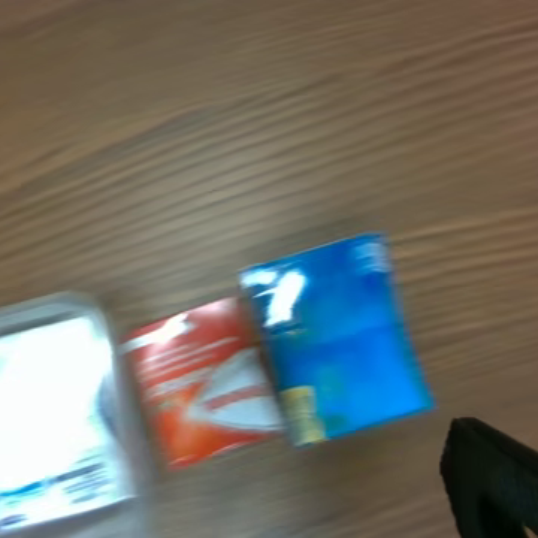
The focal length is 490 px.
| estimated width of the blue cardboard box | 8 cm |
